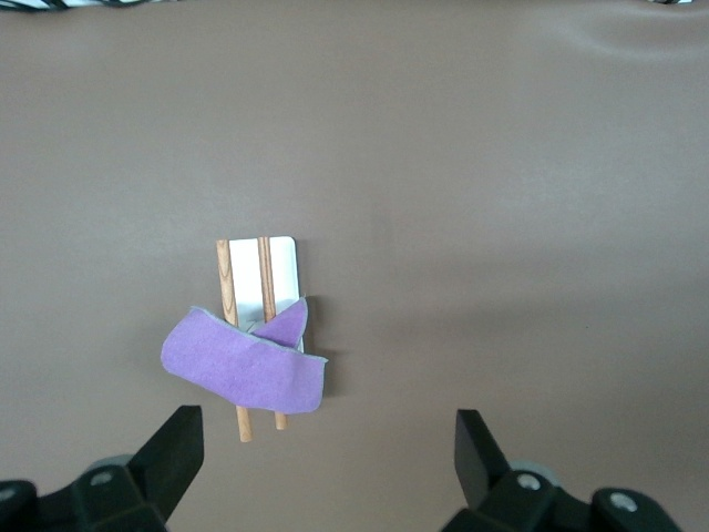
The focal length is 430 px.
The point at x=162, y=452 is at a depth of 11.9 centimeters.
The z-distance from the camera to the point at x=34, y=37 is 58.8 centimeters.
From where the picture was taken, the point at x=336, y=290 is about 62.5 centimeters away.
Taking depth into account, the point at x=34, y=37 and the point at x=196, y=242 are 35.3 centimeters apart.
The camera's distance to the point at x=196, y=242 comes out to 61.5 centimeters.
The camera sees the point at x=18, y=248 at a depth of 60.6 centimeters.
Taking depth into account, the point at x=336, y=290 and the point at x=18, y=248 are 45.7 centimeters apart.
The point at x=71, y=237 sits 60.8 centimeters from the camera.
